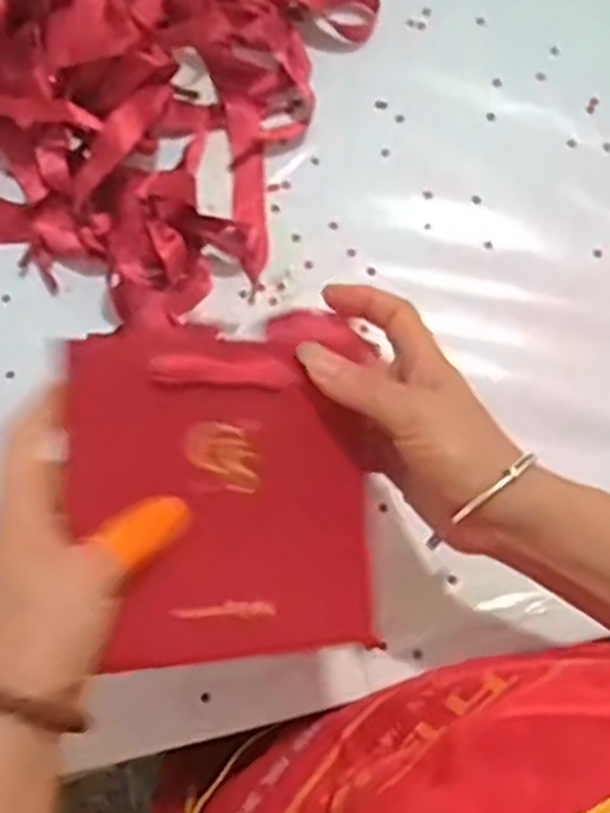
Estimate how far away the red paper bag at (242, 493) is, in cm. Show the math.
Endpoints: (191, 325), (191, 664)
True size ≈ 14.8 cm
Size in pixels = 664 − 325 = 339 px
Focal length ≈ 850 px
Depth = focal length × true size ÷ size in pixels = 850 × 14.8 ÷ 339 = 37.1 cm
